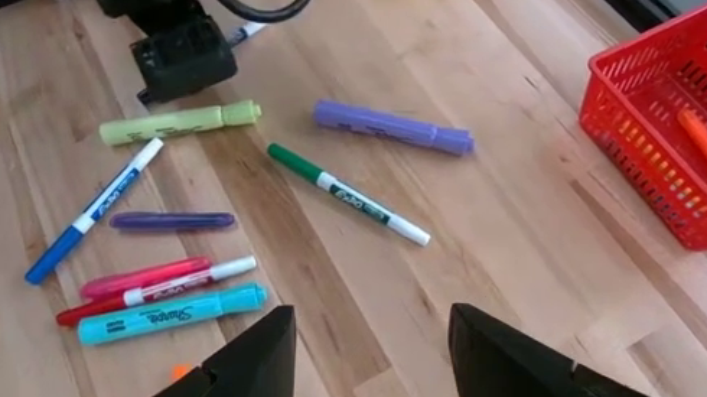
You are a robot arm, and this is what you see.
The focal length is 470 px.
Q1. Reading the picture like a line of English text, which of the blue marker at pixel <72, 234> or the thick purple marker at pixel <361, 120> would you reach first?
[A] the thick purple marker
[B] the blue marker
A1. B

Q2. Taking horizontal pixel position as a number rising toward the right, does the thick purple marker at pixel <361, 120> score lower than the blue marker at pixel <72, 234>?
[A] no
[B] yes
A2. A

